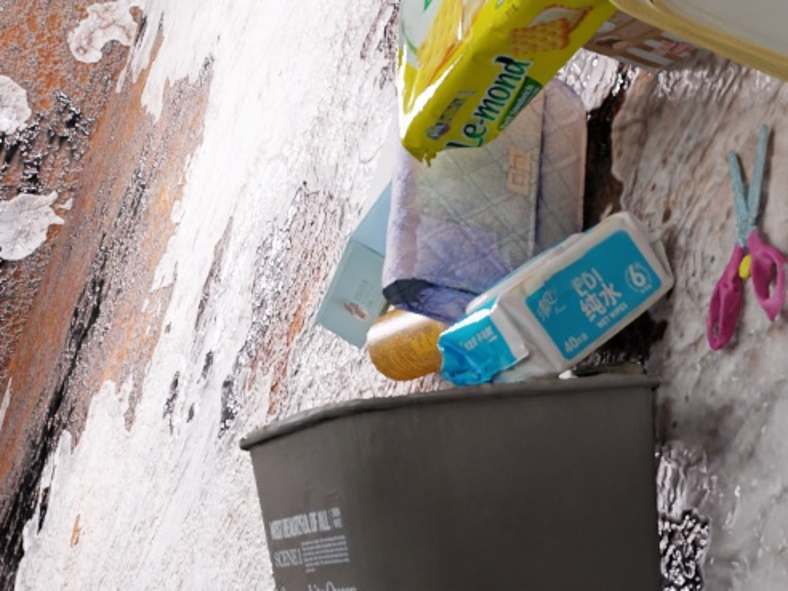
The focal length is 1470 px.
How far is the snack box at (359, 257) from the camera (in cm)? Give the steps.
Edge pixels: (390, 187), (328, 331)
Real size ≈ 12.6 cm
Apparent size = sqrt((390 - 328)^2 + (331 - 187)^2) = 157 px
Distance = focal length * real size / apparent size = 1470 * 12.6 / 157 = 118.0 cm
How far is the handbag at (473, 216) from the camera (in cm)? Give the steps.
Edge pixels: (569, 86), (389, 305)
Real size ≈ 19.3 cm
Apparent size = sqrt((569 - 389)^2 + (305 - 86)^2) = 283 px
Distance = focal length * real size / apparent size = 1470 * 19.3 / 283 = 100.3 cm
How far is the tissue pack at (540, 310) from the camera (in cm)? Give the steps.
Edge pixels: (444, 379), (647, 231)
Real size ≈ 15.1 cm
Apparent size = sqrt((647 - 444)^2 + (379 - 231)^2) = 251 px
Distance = focal length * real size / apparent size = 1470 * 15.1 / 251 = 88.4 cm
